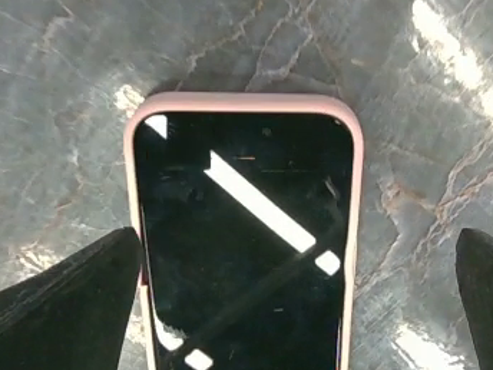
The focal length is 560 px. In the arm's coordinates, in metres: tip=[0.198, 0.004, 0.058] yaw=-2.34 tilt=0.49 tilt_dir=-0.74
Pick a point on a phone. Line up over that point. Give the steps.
Phone: pixel (244, 181)
Where the gripper would land: (299, 185)
Error right in the image ~ -0.018 m
Error up in the image ~ 0.001 m
Image right, in the arm's axes = (cos(yaw), sin(yaw)) = (cos(-2.34), sin(-2.34)) = (-0.696, -0.718)
Image up, in the arm's axes = (-sin(yaw), cos(yaw)) = (0.718, -0.696)
Move = error right * image right + error up * image up = -0.018 * (-0.696, -0.718) + 0.001 * (0.718, -0.696) = (0.013, 0.012) m
Goal = tip + move = (0.198, 0.004) + (0.013, 0.012) = (0.211, 0.016) m
Distance to move = sqrt(0.013**2 + 0.012**2) = 0.018 m
Already lined up (within 0.02 m)? 0.018 < 0.02, so yes
